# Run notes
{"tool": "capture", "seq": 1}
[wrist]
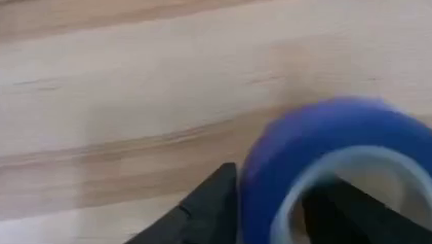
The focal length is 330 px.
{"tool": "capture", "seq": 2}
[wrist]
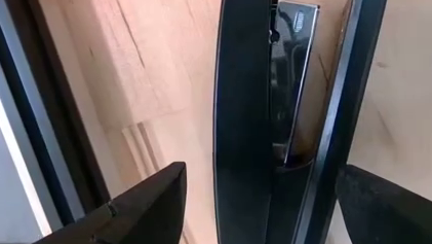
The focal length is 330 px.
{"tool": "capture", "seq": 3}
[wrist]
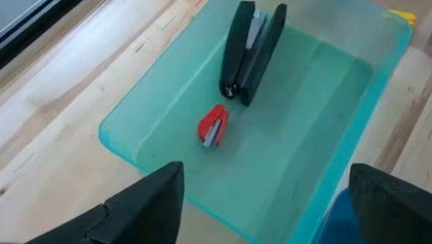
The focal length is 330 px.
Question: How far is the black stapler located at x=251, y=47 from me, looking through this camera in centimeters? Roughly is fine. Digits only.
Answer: 35

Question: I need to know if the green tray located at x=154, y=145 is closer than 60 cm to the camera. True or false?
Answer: True.

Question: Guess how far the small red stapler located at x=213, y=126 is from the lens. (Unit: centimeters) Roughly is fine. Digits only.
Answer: 33

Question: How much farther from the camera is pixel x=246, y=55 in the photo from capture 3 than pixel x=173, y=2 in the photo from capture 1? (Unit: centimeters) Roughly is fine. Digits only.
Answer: 24

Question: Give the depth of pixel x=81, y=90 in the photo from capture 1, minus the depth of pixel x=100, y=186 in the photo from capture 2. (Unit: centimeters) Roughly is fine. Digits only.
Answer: -5

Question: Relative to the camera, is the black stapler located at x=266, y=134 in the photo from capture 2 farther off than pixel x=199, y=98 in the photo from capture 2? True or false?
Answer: False.

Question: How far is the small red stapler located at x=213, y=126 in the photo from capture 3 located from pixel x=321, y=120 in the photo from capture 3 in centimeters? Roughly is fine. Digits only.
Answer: 11

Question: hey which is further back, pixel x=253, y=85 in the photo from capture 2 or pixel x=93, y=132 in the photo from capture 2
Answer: pixel x=93, y=132 in the photo from capture 2

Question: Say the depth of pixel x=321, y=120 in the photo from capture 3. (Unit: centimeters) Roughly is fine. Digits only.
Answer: 34

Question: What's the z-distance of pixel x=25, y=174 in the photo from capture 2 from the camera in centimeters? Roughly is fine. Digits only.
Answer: 15

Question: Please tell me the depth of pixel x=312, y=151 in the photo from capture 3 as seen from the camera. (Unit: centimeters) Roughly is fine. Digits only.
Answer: 33

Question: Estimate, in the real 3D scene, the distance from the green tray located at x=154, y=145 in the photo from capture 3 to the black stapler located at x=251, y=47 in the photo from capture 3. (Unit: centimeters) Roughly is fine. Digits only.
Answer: 14

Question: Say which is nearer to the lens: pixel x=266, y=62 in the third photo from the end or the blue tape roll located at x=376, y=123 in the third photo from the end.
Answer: blue tape roll located at x=376, y=123 in the third photo from the end

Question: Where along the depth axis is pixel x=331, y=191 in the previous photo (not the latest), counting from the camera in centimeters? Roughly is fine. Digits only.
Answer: 11

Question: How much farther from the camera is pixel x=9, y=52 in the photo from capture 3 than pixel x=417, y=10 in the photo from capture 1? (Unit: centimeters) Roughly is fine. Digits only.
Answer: 29

